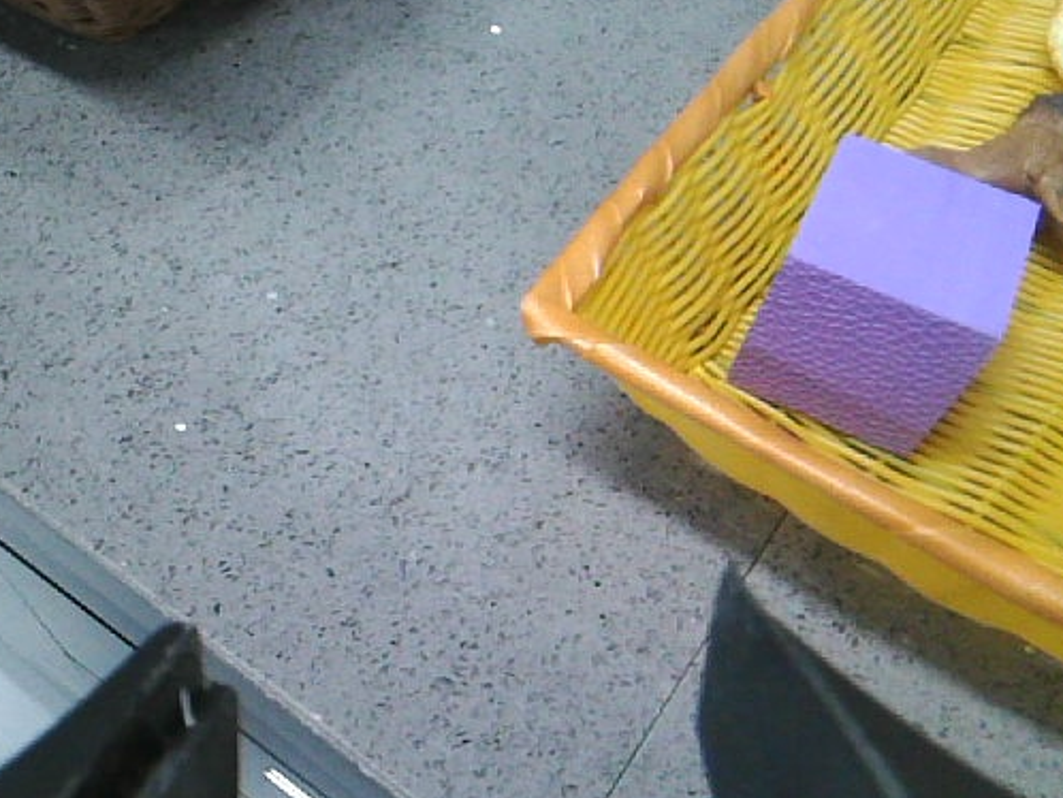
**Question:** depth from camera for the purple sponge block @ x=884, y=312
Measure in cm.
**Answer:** 28.9

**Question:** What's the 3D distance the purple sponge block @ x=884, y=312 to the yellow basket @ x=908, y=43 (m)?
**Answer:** 0.194

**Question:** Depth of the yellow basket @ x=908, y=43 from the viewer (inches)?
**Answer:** 16.8

